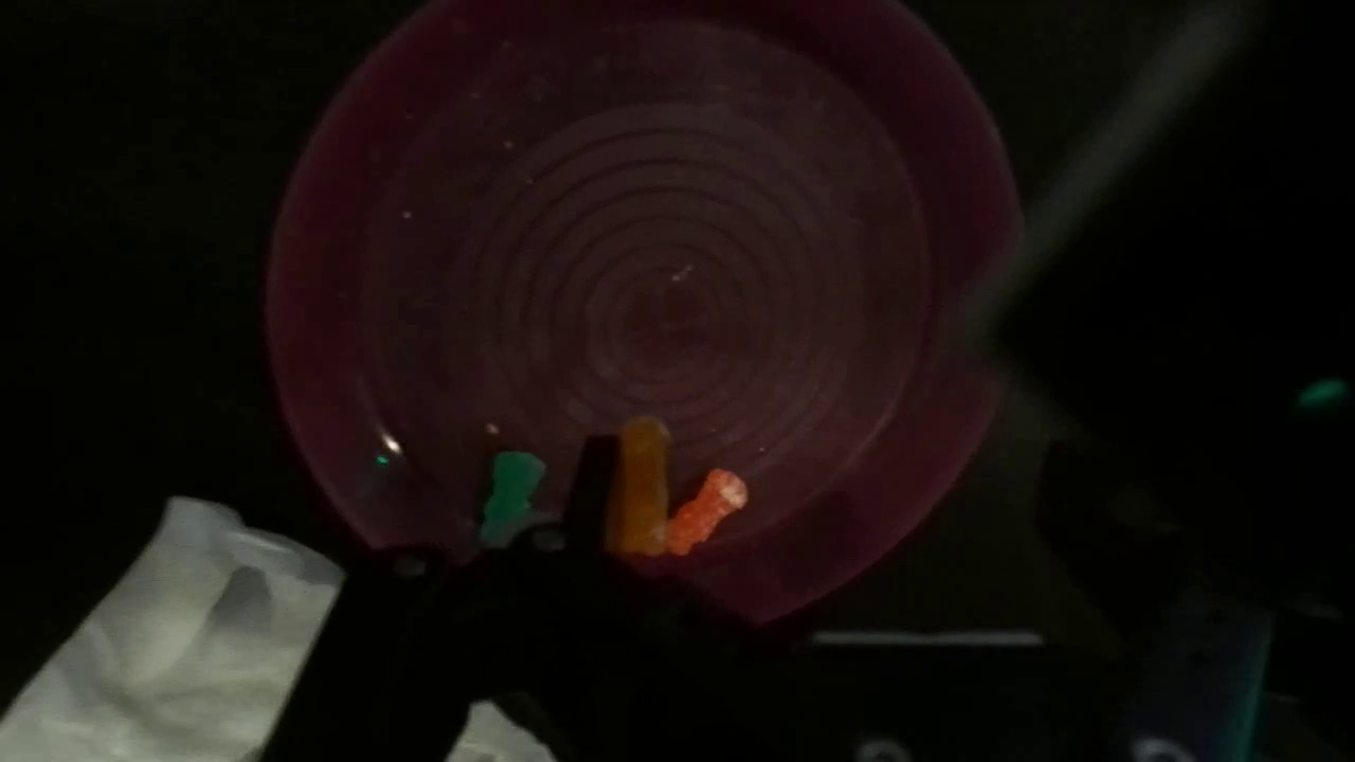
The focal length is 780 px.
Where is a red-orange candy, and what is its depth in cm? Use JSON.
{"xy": [711, 511], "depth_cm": 22.8}
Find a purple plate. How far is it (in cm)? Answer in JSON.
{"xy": [656, 212], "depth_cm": 19.7}
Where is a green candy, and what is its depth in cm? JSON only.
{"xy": [512, 492], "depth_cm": 21.7}
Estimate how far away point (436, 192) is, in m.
0.185
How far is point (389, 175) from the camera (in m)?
0.178
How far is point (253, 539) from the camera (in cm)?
20.2
